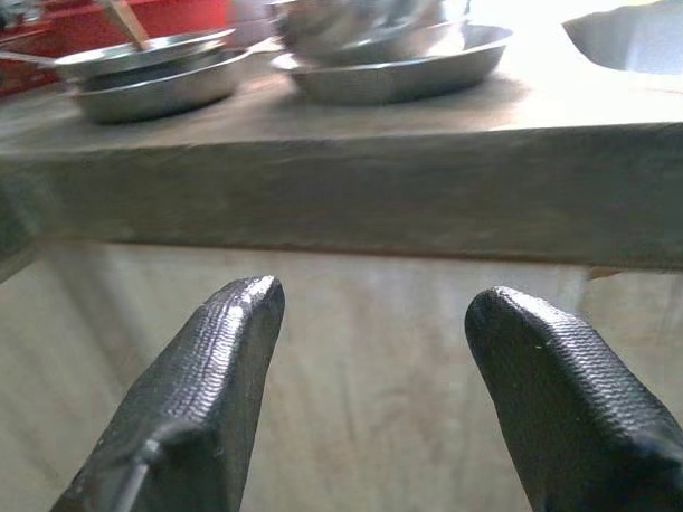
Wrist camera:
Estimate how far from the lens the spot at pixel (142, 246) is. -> The spot at pixel (142, 246) sits about 0.384m away.
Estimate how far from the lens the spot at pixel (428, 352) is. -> The spot at pixel (428, 352) sits about 0.362m away.
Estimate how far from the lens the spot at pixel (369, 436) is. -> The spot at pixel (369, 436) sits about 0.452m away.
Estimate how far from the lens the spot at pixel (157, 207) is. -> The spot at pixel (157, 207) sits about 0.323m away.
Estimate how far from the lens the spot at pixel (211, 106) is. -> The spot at pixel (211, 106) sits about 0.378m away.
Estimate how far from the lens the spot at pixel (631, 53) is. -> The spot at pixel (631, 53) sits about 0.598m away.
